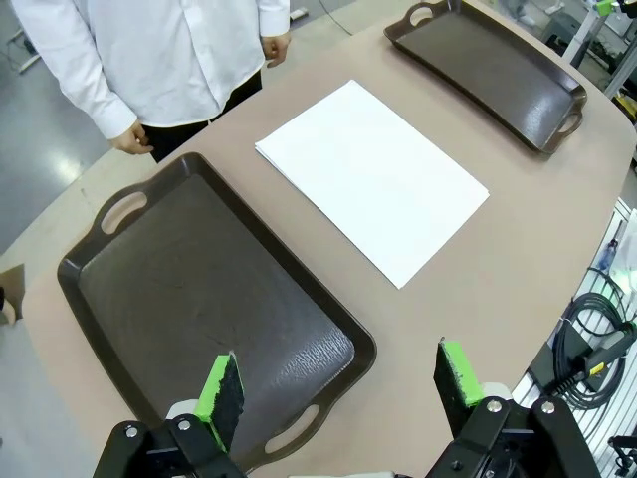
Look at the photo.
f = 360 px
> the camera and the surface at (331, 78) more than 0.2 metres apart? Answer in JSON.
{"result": true}
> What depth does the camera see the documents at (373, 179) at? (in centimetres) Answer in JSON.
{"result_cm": 51.0}
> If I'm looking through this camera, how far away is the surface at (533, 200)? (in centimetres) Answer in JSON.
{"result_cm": 50.1}
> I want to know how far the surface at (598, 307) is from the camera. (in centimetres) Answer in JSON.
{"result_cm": 57.1}
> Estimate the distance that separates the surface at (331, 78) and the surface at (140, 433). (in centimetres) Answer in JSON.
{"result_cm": 61.0}
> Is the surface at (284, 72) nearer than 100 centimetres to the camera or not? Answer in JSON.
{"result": false}
